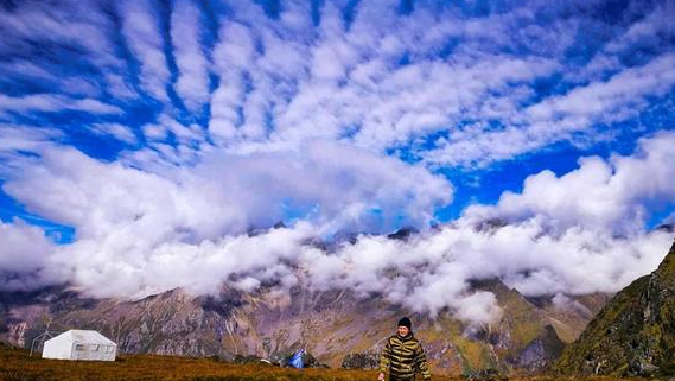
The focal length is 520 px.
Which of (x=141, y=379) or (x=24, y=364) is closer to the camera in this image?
(x=141, y=379)

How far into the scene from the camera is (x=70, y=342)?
78.4 metres

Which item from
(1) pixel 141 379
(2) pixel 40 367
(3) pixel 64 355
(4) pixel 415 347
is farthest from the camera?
(3) pixel 64 355

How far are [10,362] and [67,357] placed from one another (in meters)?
21.1

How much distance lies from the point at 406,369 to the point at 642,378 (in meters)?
40.9

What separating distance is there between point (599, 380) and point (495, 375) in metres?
25.0

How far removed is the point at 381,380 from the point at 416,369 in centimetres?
169

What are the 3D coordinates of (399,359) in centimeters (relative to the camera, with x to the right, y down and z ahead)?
(247, 675, 2062)

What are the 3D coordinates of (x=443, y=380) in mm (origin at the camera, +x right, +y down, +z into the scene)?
(11339, 20430, 55403)

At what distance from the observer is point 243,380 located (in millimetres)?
45229

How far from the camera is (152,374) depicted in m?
52.1

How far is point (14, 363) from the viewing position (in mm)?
55591

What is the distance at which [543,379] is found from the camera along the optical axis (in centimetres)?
4845

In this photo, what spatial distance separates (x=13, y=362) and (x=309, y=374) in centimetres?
3248

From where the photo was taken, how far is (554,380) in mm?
45686

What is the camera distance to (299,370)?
210 ft

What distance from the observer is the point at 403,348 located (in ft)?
67.7

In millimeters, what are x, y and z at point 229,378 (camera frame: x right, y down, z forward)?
(-9791, 17121, 47360)

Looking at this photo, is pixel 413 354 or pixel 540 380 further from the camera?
pixel 540 380

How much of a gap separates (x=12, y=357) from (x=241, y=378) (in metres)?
36.6

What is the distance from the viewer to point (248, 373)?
54188 mm

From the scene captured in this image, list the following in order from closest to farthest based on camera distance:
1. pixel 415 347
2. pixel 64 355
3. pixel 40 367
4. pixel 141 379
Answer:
1. pixel 415 347
2. pixel 141 379
3. pixel 40 367
4. pixel 64 355
